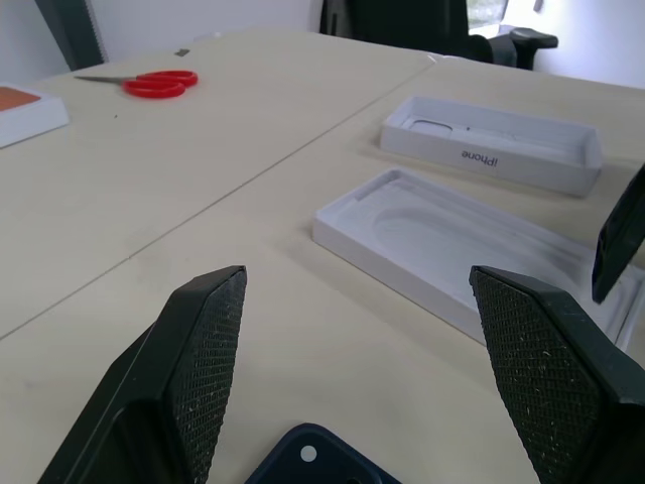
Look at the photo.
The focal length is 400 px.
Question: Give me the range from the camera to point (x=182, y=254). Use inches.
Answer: Its depth is about 10.2 inches.

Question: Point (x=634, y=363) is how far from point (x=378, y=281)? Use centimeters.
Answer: I'd say 18.3 centimeters.

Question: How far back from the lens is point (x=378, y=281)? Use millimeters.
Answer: 243 millimeters.

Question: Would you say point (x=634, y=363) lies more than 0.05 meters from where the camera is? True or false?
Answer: True

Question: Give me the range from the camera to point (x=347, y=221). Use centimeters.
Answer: Roughly 28.6 centimeters.

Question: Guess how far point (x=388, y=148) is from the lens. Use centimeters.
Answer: That's 38.4 centimeters.

